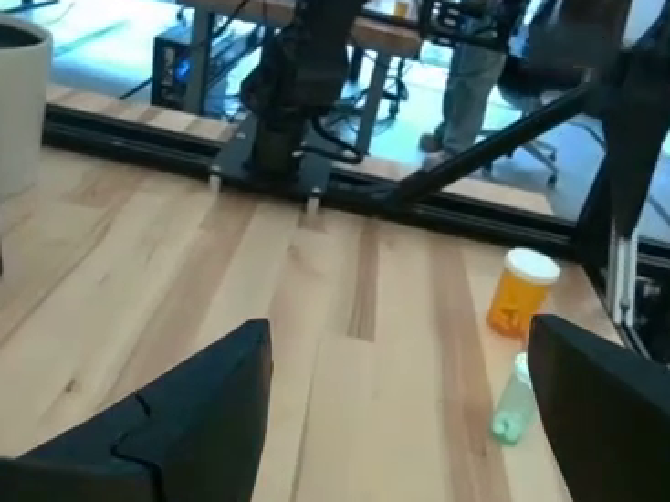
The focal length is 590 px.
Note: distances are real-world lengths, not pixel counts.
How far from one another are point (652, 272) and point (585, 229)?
0.098 m

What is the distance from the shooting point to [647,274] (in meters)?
0.664

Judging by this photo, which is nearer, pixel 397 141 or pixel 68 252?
pixel 68 252

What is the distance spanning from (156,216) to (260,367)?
0.502 m

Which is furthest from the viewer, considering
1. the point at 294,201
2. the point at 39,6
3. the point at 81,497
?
the point at 39,6

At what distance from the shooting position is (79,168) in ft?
2.039

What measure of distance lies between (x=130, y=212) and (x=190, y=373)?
0.516m

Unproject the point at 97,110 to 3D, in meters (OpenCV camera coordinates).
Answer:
(-0.298, -0.177, 0.743)

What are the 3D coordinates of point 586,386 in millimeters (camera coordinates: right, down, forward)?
(36, 19, 84)

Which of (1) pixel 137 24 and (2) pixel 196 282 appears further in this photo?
(1) pixel 137 24

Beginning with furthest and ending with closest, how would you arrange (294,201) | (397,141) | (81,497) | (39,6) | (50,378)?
1. (39,6)
2. (397,141)
3. (294,201)
4. (50,378)
5. (81,497)

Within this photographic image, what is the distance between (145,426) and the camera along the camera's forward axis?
6.7cm

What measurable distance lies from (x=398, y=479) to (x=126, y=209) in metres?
0.365

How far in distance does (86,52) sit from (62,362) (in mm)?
3477

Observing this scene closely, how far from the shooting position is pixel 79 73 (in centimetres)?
308.2

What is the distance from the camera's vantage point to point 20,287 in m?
0.441

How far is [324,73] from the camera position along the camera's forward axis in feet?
1.893

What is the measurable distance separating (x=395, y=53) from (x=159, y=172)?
1.395 meters

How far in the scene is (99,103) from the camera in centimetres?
77.3

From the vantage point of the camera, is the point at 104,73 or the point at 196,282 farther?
the point at 104,73

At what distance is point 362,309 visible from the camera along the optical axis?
50.2 centimetres

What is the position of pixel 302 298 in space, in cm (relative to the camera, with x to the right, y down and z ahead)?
(-2.8, 4.0, 50.1)

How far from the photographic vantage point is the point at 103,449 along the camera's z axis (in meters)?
0.062
